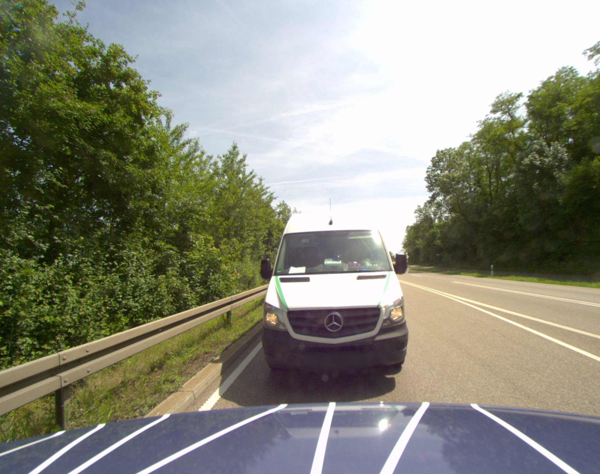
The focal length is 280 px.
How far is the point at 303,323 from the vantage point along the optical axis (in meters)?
3.05

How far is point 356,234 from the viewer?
186 inches

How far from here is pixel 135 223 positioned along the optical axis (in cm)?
775

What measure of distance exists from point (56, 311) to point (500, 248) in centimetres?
3985

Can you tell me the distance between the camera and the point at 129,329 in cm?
672

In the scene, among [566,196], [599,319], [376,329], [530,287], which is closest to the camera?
[376,329]

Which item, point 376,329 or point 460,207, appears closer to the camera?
point 376,329

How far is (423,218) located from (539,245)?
40927mm

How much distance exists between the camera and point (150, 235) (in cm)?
971

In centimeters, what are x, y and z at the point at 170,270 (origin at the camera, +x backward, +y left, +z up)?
(-931, 401, -111)

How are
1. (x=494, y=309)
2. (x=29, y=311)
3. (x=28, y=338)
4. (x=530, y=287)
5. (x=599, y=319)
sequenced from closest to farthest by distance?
1. (x=28, y=338)
2. (x=29, y=311)
3. (x=599, y=319)
4. (x=494, y=309)
5. (x=530, y=287)

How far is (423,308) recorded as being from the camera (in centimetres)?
880

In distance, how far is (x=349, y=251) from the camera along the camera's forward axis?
5362 millimetres

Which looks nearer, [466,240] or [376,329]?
[376,329]

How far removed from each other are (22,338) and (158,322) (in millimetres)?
3605

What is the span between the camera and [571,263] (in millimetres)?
20959

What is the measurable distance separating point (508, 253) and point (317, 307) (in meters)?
36.0

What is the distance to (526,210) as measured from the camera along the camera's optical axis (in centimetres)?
2350

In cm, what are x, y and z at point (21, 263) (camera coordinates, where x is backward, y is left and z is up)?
(-520, 455, -48)

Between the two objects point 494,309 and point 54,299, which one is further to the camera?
point 494,309

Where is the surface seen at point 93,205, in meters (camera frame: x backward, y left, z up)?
(-6.74, 4.41, 0.63)

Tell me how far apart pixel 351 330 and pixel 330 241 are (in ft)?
5.78

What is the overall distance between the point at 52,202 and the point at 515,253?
3672 centimetres
